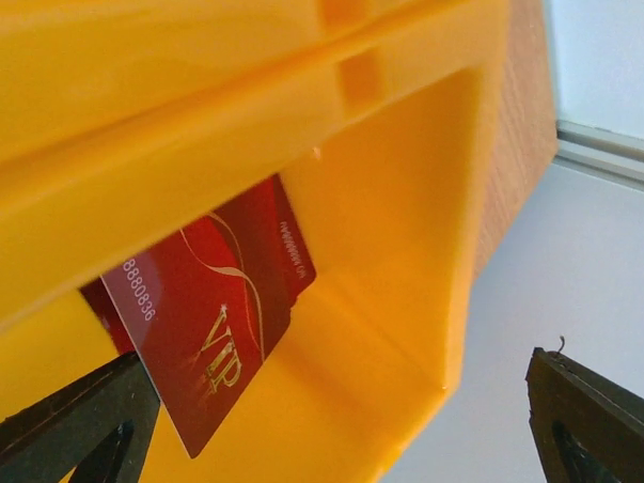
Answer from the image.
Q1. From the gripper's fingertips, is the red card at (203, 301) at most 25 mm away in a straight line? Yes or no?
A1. no

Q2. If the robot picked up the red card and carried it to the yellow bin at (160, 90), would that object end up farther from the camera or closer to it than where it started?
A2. closer

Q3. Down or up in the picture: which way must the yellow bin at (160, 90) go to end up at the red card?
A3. down

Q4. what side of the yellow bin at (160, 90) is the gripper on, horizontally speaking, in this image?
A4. right

